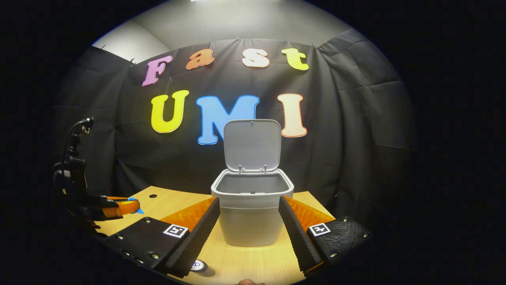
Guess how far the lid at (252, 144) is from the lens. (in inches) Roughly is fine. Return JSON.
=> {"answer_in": 17}
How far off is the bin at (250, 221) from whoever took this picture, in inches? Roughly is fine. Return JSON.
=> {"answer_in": 10}
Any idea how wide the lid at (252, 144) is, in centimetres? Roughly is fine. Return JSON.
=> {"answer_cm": 20}
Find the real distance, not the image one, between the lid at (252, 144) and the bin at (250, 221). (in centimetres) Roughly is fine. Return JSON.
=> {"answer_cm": 27}
